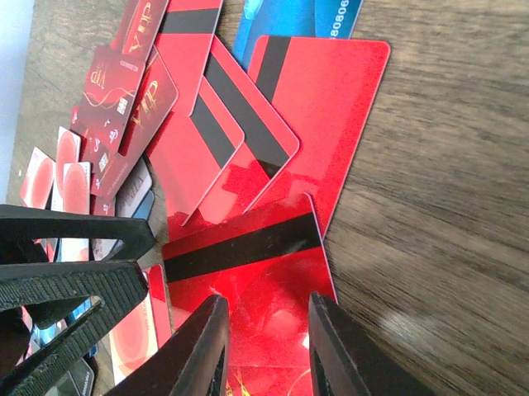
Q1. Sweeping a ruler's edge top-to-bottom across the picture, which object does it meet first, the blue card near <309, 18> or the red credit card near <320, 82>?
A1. the blue card

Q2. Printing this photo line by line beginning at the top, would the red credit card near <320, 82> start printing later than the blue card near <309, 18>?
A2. yes

